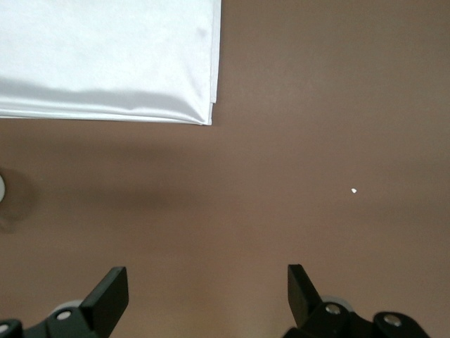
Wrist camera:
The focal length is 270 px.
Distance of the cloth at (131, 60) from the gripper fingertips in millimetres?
399 millimeters
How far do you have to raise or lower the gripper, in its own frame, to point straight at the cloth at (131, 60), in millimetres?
up: 207 millimeters
